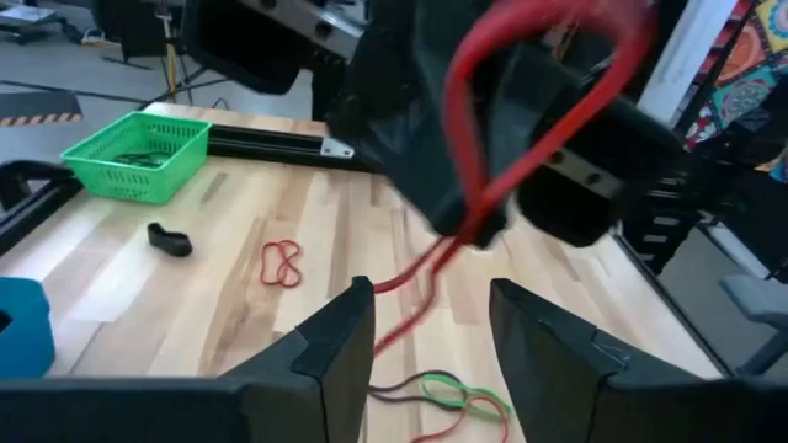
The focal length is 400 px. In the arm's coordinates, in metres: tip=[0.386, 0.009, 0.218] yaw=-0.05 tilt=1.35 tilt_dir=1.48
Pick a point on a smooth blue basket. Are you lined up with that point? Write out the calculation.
Smooth blue basket: pixel (26, 334)
Going straight down, the gripper lands at: (434, 294)
Offset right in the picture ≈ -0.242 m
Offset up in the picture ≈ 0.106 m (as if seen from straight overhead; perspective puts the point's pixel below the landing spot)
Picture right, in the arm's axes = (cos(yaw), sin(yaw)) = (cos(-0.05), sin(-0.05)) = (0.999, -0.050)
Picture up, in the arm's axes = (-sin(yaw), cos(yaw)) = (0.050, 0.999)
Move = offset right * picture right + offset up * picture up = -0.242 * (0.999, -0.050) + 0.106 * (0.050, 0.999) = (-0.236, 0.118) m
Target = tip + move = (0.386, 0.009) + (-0.236, 0.118) = (0.150, 0.127) m
Distance to move = sqrt((-0.236)^2 + 0.118^2) = 0.264 m
Lined up (within 0.02 m)? 0.264 >= 0.02, so no
